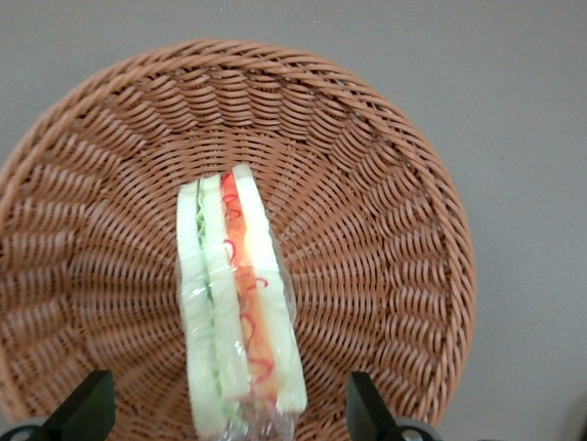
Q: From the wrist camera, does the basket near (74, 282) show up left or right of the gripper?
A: Left.
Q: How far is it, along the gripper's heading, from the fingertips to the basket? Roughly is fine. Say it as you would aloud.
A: Eleven centimetres.
